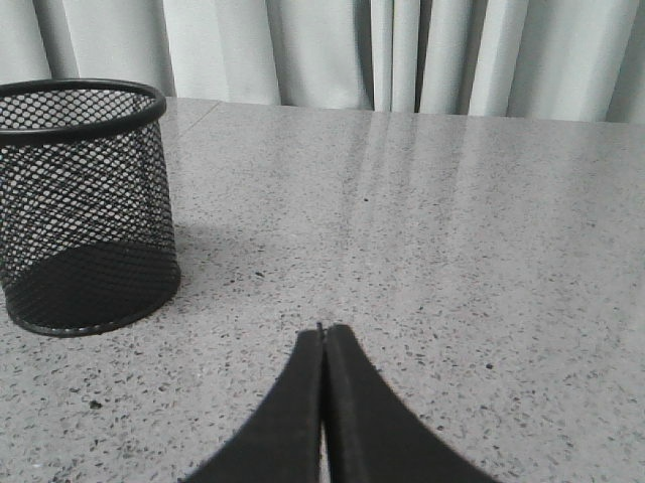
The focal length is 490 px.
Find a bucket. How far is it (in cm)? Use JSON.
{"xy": [80, 206], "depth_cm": 20.2}
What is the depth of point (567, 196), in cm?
37.7
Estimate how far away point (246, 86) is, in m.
0.59
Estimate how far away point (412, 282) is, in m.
0.27
